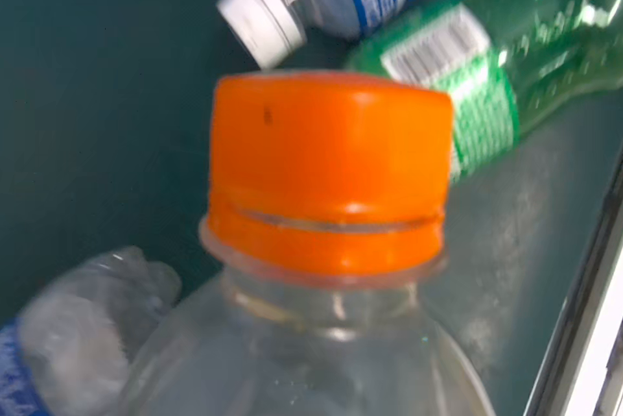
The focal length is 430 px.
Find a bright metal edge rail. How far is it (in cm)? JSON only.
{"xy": [609, 300], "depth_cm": 17.3}
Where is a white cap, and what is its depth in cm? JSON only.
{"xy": [255, 11], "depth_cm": 15.6}
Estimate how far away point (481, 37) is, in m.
0.145
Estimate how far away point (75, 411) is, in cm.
13.7
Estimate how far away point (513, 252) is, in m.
0.179
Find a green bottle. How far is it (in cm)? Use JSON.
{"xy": [557, 27], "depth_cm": 15.1}
